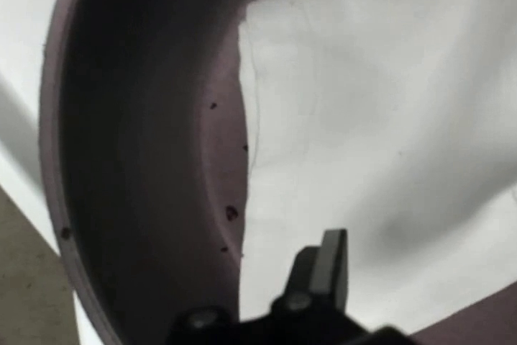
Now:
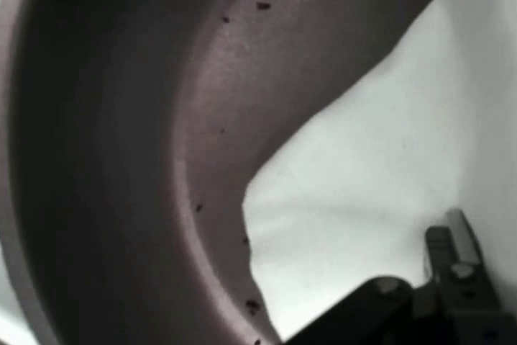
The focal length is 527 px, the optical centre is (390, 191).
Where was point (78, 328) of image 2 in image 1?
[81, 168]
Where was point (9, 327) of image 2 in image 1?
[5, 163]
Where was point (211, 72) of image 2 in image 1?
out of view
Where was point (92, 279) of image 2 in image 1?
[107, 132]
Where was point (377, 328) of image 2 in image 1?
on the gripper
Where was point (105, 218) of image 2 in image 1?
[135, 84]
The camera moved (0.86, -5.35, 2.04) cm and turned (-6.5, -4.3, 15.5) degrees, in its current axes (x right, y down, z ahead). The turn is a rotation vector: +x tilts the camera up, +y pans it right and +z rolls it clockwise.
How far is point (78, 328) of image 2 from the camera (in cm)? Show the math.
Same point in image 1: (81, 168)
Lens distortion: small
Corrected for the turn = (81, 168) rotated by (6.5, 4.3, -15.5) degrees = (128, 186)
Shift in y = 186 - 328 = -142 px
Pixels from centre = 186 - 191 = -5 px
Depth = (focal length * move down - pixels from centre * move ahead) / shift = (527 * (-5.35) - (-5) * 2.04) / (-142) = (-2819.45 - (-10.2)) / (-142) = -2809.25 / (-142) = 19.8 cm
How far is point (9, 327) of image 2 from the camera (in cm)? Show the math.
Same point in image 1: (5, 163)
Lens distortion: small
Corrected for the turn = (5, 163) rotated by (6.5, 4.3, -15.5) degrees = (60, 200)
Shift in y = 200 - 327 = -127 px
Pixels from centre = 200 - 191 = 9 px
Depth = (focal length * move down - pixels from centre * move ahead) / shift = (527 * (-5.35) - 9 * 2.04) / (-127) = (-2819.45 - 18.36) / (-127) = -2837.81 / (-127) = 22.3 cm
